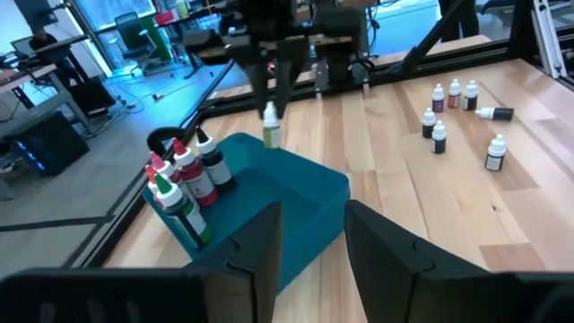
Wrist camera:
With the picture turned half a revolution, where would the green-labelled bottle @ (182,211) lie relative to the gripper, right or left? right
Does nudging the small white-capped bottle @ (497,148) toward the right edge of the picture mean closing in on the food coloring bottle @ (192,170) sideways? no
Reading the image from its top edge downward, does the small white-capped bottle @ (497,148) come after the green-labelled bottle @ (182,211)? no
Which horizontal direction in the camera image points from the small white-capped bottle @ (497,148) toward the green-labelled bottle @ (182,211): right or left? left
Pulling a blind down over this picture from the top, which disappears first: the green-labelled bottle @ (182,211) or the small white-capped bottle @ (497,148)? the small white-capped bottle
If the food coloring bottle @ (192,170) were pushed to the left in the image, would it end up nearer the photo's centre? no
